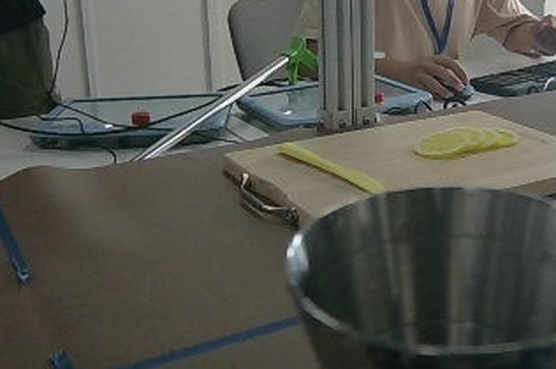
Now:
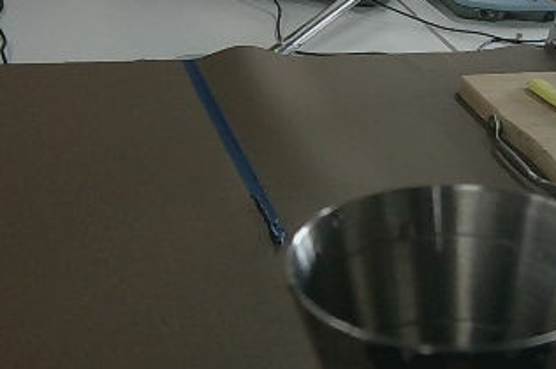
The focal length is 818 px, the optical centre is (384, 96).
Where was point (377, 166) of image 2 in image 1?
[132, 225]
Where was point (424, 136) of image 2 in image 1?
[183, 201]
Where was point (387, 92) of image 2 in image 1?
[161, 178]
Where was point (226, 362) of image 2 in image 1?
out of view
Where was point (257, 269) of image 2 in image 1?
[0, 302]
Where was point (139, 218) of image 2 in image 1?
out of view
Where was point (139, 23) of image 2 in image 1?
out of view
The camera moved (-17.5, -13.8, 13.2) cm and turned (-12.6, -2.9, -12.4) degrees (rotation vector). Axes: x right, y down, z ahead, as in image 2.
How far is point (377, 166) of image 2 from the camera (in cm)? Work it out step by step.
Match in image 1: (132, 225)
Lens distortion: small
With the camera's turn undone = (132, 225) rotated by (12.6, 2.9, 12.4) degrees = (175, -7)
Parallax in x = 175 − 377 = -202 px
Pixels from centre = 175 − 384 = -209 px
Depth = (focal length × move right − pixels from centre × move ahead) ÷ parallax = (818 × (-17.5) − (-209) × 13.2) ÷ (-202) = (-14315 − (-2758.8)) ÷ (-202) = -11556.2 ÷ (-202) = 57.2 cm
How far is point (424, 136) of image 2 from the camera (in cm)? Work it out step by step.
Match in image 1: (183, 201)
Lens distortion: small
With the camera's turn undone = (183, 201) rotated by (12.6, 2.9, 12.4) degrees = (228, -19)
Parallax in x = 228 − 424 = -196 px
Pixels from centre = 228 − 384 = -156 px
Depth = (focal length × move right − pixels from centre × move ahead) ÷ parallax = (818 × (-17.5) − (-156) × 13.2) ÷ (-196) = (-14315 − (-2059.2)) ÷ (-196) = -12255.8 ÷ (-196) = 62.5 cm
